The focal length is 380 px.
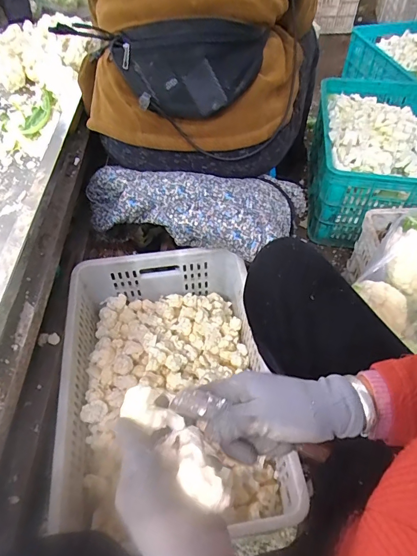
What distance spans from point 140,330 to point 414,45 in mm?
1489

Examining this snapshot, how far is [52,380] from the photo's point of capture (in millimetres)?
669

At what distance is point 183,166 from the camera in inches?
30.38

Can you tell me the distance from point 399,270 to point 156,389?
49.3cm

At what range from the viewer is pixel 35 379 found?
0.652 meters

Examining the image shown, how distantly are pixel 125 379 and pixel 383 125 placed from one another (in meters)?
0.954

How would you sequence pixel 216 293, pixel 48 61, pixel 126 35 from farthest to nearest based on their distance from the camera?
1. pixel 48 61
2. pixel 216 293
3. pixel 126 35

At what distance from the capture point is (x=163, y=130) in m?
0.714

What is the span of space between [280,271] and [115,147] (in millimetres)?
501

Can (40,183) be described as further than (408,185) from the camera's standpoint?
No

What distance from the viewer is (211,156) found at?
74.5 cm

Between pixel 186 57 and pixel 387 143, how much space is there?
2.116ft

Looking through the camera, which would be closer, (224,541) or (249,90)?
(224,541)

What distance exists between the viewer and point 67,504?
0.544 metres

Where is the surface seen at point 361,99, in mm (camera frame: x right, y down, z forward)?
(493, -573, 1208)

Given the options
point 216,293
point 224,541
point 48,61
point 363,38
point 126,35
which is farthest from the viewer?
point 363,38

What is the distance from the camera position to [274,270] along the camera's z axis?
477 mm

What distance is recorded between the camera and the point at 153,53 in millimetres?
632

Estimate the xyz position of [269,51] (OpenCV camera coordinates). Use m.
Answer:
(0.115, -0.425, 0.704)

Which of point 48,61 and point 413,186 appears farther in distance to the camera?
point 48,61

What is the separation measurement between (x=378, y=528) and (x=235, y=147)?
0.664m

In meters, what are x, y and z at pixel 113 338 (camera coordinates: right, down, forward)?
(-0.205, 0.130, 0.806)

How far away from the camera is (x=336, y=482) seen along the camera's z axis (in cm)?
40.9
